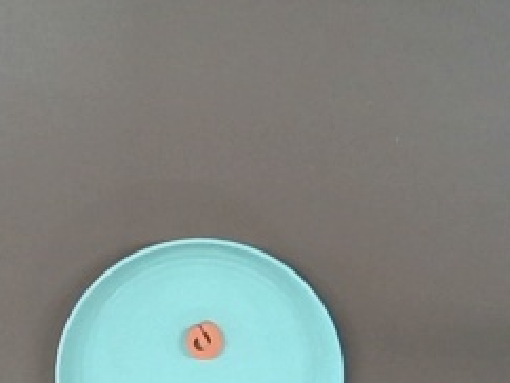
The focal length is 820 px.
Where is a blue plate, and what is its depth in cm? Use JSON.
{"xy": [125, 363], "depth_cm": 58.1}
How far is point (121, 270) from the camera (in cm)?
55.3
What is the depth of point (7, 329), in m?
0.585
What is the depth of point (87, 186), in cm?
56.1
